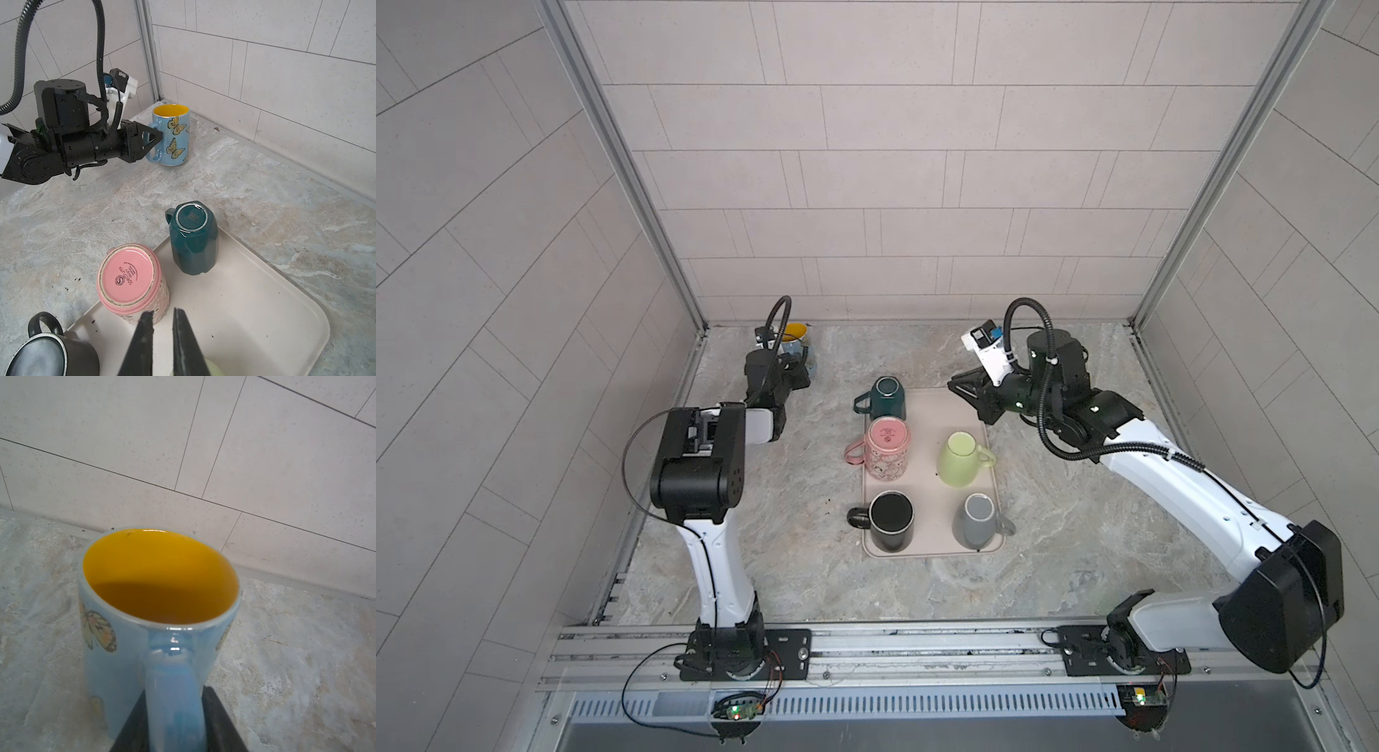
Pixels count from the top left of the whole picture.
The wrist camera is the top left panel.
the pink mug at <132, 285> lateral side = left
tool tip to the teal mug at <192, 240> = 21.0 centimeters
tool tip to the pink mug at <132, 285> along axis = 13.2 centimeters
